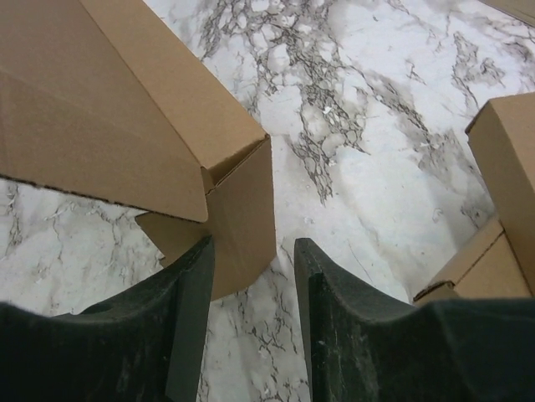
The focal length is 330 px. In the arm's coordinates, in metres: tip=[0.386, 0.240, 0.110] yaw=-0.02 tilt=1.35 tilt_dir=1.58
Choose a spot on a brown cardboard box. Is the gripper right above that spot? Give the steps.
Brown cardboard box: at (500, 131)
Where the gripper would land: (274, 288)
Error right in the image: about 0.121 m
Error up in the image: about 0.050 m
Image right, in the arm's axes = (cos(yaw), sin(yaw)) = (cos(-0.02), sin(-0.02)) = (1.000, -0.020)
Image up, in the arm's axes = (-sin(yaw), cos(yaw)) = (0.020, 1.000)
Move = error right * image right + error up * image up = 0.121 * (1.000, -0.020) + 0.050 * (0.020, 1.000) = (0.122, 0.048) m
Goal = tip + move = (0.386, 0.240) + (0.122, 0.048) = (0.508, 0.288) m
Distance to move = sqrt(0.122^2 + 0.048^2) = 0.131 m
Lined up (within 0.02 m)? 0.131 >= 0.02, so no
